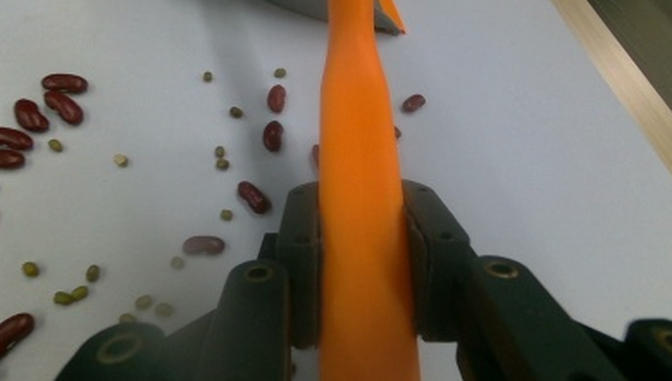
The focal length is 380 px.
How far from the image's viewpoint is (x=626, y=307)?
0.189 meters

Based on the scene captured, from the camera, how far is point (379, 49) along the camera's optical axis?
227 millimetres

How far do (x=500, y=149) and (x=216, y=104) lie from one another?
0.516 feet

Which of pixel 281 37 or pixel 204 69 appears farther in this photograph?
pixel 281 37

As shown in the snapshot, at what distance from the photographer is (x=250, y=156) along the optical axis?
0.547ft

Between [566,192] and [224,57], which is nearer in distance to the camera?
[224,57]

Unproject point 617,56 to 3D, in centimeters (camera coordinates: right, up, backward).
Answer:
(26.4, 12.6, -35.7)

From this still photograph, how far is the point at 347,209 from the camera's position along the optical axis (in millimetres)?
85

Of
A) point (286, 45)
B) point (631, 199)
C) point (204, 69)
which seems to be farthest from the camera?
point (631, 199)

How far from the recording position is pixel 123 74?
0.167 meters

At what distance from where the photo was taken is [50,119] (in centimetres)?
14.7

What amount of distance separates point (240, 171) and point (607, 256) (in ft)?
0.639

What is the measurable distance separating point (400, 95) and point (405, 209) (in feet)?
0.453

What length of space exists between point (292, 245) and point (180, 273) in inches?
3.06

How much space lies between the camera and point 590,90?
27.3 centimetres

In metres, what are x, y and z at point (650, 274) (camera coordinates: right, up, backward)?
(0.169, -0.045, -0.205)

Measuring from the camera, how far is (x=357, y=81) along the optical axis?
95mm

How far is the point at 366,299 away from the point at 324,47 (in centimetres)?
17.2

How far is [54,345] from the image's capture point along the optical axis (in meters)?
0.114

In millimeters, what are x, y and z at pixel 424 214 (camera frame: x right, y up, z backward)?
(20, -5, -86)

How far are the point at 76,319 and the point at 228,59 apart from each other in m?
0.133

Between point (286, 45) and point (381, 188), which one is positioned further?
point (286, 45)

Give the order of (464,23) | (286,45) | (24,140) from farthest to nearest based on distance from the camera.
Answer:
(464,23) > (286,45) > (24,140)
